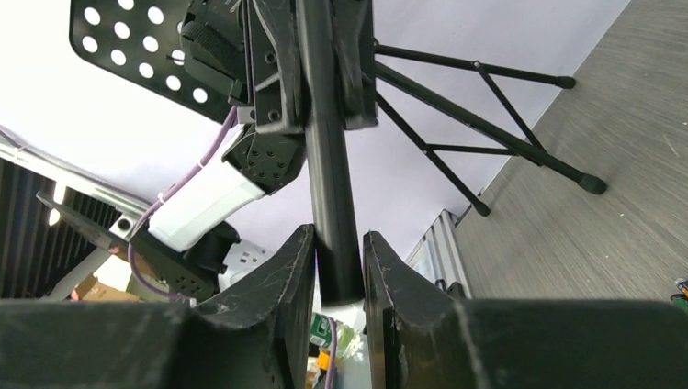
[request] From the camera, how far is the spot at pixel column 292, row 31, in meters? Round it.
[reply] 0.17
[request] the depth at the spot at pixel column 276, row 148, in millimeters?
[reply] 326
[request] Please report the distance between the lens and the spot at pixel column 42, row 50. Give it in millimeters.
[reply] 701
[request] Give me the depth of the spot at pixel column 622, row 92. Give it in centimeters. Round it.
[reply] 47
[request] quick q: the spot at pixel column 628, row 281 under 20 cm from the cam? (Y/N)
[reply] N
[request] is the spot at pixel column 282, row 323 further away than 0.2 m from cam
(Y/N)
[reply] N
